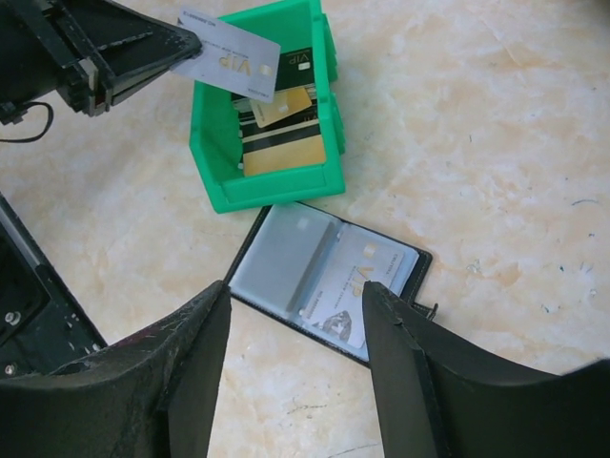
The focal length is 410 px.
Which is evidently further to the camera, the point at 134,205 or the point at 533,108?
the point at 134,205

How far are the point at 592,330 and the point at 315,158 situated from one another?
0.254 metres

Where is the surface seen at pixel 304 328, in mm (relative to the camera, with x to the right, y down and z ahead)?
(0, 81, 333)

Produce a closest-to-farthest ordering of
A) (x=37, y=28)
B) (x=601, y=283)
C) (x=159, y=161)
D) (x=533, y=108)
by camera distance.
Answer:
(x=37, y=28) → (x=601, y=283) → (x=533, y=108) → (x=159, y=161)

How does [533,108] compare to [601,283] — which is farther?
[533,108]

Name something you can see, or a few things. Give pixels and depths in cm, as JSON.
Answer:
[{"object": "bin", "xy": [219, 157], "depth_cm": 37.1}, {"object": "pale grey credit card", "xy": [229, 57], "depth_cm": 33.1}]

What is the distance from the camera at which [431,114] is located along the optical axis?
15.10 inches

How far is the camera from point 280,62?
0.417m

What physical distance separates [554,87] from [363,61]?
18.0 centimetres

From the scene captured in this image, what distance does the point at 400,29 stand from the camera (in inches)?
16.89

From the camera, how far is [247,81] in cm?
33.6

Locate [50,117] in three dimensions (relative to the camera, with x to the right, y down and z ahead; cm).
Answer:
(-31.2, -13.6, 50.4)

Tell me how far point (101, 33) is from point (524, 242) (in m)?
0.343

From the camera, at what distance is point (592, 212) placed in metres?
0.315

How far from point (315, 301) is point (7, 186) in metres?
0.423

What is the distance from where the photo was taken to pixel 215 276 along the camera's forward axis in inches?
15.04

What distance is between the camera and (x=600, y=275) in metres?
0.298

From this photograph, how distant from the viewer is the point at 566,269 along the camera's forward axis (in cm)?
30.6
